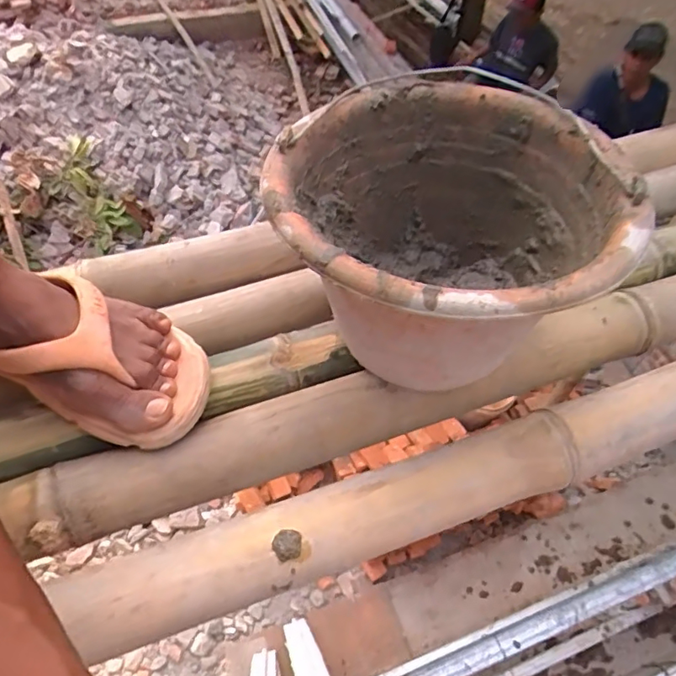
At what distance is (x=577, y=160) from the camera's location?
0.40m

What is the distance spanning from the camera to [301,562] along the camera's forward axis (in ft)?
1.22

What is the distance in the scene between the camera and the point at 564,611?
0.73 metres

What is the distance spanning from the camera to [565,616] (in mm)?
729

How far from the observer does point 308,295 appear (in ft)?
1.66

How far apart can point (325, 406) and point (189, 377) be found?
11.1cm

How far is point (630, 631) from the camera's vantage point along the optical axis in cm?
143.0

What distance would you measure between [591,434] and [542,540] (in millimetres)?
2175

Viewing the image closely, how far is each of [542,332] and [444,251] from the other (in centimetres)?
11.6

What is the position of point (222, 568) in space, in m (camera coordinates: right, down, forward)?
(-0.079, 0.158, 0.362)

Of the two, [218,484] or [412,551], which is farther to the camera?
[412,551]

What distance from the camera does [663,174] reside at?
1.991 ft

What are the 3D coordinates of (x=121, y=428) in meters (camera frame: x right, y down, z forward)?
(-0.162, 0.068, 0.396)

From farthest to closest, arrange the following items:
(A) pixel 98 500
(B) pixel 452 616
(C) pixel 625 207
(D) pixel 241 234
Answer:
(B) pixel 452 616
(D) pixel 241 234
(A) pixel 98 500
(C) pixel 625 207

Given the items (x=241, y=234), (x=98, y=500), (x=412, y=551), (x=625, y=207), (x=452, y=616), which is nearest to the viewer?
(x=625, y=207)

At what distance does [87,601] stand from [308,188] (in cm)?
32.4

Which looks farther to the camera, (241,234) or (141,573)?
(241,234)

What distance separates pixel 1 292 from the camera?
37.4 centimetres

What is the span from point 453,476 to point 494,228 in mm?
220

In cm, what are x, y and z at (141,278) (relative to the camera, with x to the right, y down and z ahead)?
(-18.7, -5.7, 50.3)

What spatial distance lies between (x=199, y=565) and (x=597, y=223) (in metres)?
0.36

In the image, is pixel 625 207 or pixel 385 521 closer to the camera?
pixel 625 207

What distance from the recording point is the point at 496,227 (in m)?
0.47
